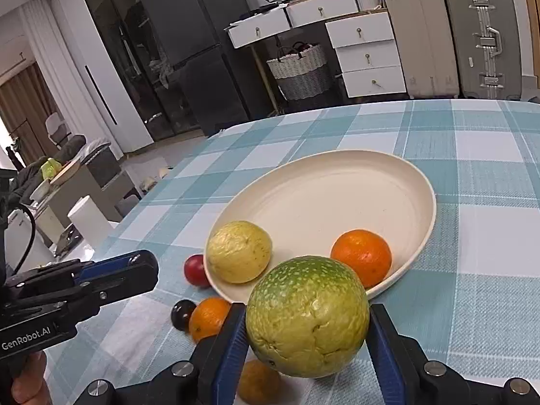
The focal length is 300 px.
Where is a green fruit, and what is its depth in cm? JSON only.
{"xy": [308, 312], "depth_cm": 9.6}
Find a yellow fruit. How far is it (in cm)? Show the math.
Pixel: (238, 251)
Edges: (216, 274), (261, 228)
Size in the image = √((261 − 216)² + (274 − 228)²) = 64 px
Actual size ≈ 4.8 cm
Distance from the camera = focal length × actual size / size in the image = 300 × 4.8 / 64 = 22.5 cm
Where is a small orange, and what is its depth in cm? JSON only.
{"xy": [206, 321], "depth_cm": 18.1}
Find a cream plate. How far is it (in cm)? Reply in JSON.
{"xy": [313, 199], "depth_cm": 29.2}
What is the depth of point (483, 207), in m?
0.220
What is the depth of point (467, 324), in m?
0.159
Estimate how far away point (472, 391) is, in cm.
6.8
